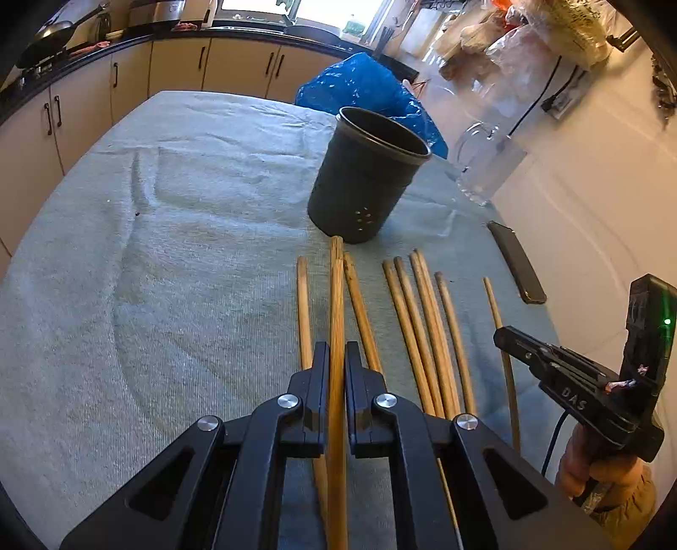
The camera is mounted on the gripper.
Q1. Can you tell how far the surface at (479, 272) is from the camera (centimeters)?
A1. Depth: 30.0 centimeters.

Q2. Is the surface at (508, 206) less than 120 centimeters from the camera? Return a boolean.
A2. true

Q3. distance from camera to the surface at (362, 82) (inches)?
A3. About 22.4 inches.

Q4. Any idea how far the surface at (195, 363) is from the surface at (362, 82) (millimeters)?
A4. Best guess: 763 millimeters.

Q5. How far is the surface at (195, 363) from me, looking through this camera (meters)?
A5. It's 0.133 meters away.

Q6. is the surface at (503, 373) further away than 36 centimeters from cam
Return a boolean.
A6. false

